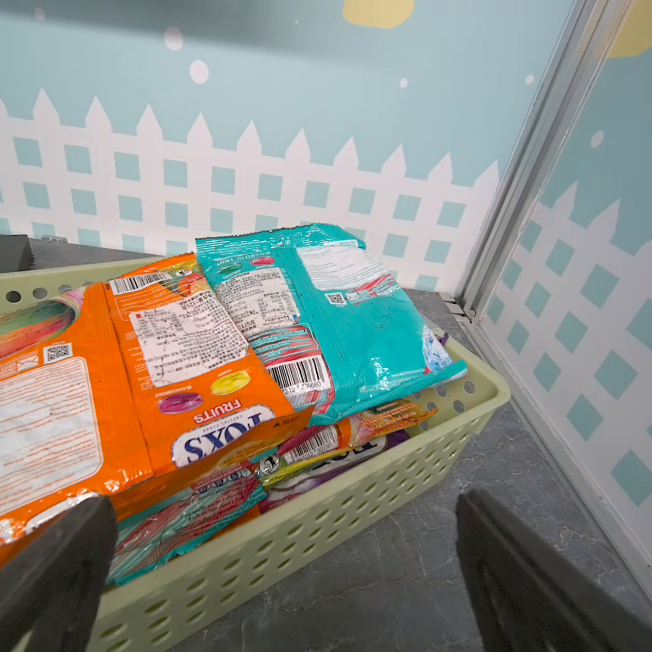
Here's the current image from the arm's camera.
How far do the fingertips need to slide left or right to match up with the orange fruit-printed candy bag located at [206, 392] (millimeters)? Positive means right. -37
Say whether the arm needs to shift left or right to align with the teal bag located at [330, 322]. right
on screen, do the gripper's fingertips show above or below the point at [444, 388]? below
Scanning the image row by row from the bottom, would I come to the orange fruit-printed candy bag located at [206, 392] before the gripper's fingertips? no
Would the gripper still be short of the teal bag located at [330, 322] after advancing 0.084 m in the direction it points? yes
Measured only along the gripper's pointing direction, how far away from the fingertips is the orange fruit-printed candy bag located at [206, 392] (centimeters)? 7.3
